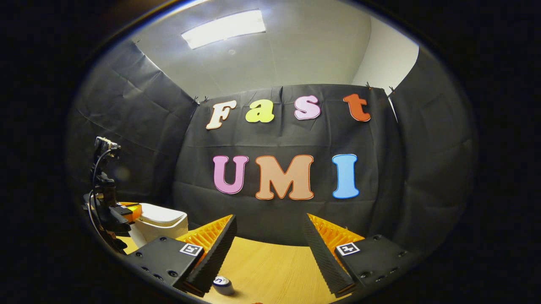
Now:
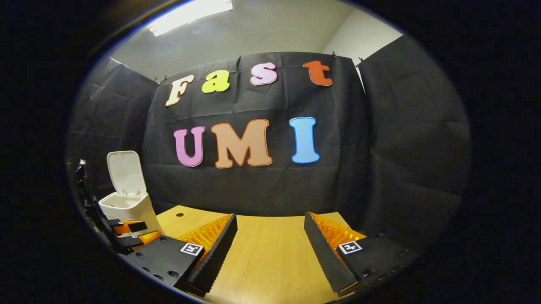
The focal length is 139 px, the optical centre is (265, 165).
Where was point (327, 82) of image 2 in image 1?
[366, 118]
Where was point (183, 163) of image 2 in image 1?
[220, 189]
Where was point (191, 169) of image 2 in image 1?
[228, 196]
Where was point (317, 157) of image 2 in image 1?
[356, 192]
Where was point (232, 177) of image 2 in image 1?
[271, 208]
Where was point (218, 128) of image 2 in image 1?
[262, 160]
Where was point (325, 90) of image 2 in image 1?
[364, 126]
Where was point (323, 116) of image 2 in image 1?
[363, 153]
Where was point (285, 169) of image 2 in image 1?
[325, 204]
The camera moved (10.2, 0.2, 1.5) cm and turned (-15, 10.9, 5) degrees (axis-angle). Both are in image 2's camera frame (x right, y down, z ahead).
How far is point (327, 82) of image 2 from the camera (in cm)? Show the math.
Match in image 1: (366, 118)
Lens distortion: too large to triangulate
Estimated depth ≈ 70.6 cm
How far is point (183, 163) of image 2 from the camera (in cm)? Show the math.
Match in image 1: (220, 189)
Lens distortion: too large to triangulate
Estimated depth ≈ 89.9 cm
